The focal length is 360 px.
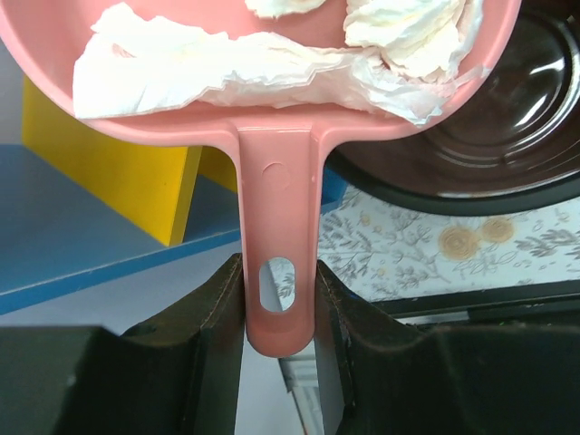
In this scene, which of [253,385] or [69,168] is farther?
[253,385]

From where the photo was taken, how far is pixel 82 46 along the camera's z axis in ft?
0.364

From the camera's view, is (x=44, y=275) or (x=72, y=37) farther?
(x=44, y=275)

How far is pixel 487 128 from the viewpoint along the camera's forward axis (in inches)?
13.94

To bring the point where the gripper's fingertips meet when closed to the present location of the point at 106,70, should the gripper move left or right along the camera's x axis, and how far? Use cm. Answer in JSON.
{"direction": "left", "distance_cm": 4.8}

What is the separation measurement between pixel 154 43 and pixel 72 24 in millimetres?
29

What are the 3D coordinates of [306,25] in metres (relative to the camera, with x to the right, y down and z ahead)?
(0.008, -0.065, 0.118)

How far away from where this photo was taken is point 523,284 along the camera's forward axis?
35.9 cm

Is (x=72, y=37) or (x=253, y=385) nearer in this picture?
(x=72, y=37)

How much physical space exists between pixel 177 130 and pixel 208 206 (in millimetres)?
199

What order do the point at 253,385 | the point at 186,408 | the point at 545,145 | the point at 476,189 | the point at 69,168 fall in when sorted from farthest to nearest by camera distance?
1. the point at 253,385
2. the point at 545,145
3. the point at 69,168
4. the point at 476,189
5. the point at 186,408

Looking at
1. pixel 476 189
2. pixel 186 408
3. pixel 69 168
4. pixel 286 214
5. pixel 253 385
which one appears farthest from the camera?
pixel 253 385

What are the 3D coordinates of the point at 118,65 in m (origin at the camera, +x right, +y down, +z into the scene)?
(-0.047, -0.044, 0.100)

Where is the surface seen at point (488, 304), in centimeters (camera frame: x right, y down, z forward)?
(22.0, 8.9, 37.7)

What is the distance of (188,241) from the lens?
0.238 meters

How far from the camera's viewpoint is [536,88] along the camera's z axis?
32.8cm

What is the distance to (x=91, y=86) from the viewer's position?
9.7cm

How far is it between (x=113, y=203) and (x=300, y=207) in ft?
0.573

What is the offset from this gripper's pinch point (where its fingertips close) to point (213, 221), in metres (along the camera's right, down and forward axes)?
(-0.053, -0.017, 0.130)

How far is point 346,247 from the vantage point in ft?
1.502

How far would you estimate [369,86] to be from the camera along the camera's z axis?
10.5cm

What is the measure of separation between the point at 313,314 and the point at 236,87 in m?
0.082

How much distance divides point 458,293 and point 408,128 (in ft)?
1.117

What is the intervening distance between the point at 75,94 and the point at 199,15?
0.152 ft

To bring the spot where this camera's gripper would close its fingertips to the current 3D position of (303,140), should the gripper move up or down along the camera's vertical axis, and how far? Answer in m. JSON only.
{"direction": "up", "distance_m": 0.043}

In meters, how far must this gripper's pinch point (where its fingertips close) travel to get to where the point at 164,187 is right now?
0.106

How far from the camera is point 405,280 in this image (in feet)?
1.391
